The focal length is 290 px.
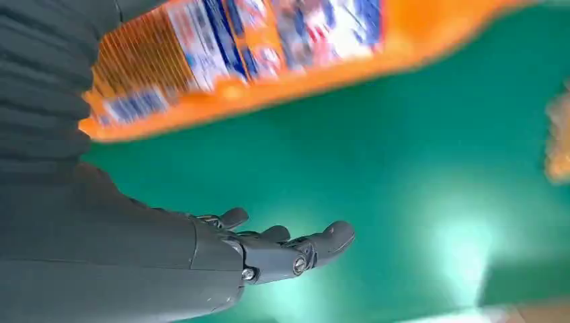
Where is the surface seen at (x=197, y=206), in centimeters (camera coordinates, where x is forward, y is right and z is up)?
(29.8, -9.0, -4.4)

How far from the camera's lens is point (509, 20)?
0.633 ft

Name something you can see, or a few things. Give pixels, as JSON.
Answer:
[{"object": "orange bottle", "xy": [269, 74]}]

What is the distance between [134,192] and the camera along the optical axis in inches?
11.12

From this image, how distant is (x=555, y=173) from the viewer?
0.285 m

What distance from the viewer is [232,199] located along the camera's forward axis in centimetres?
29.3

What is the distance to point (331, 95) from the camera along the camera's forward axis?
0.225m

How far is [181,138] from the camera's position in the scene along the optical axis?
24.5 centimetres

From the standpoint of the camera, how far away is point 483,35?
0.199 metres

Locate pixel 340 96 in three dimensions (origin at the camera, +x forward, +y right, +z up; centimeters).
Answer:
(22.5, 4.3, 5.2)

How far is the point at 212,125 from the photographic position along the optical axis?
23.8 cm
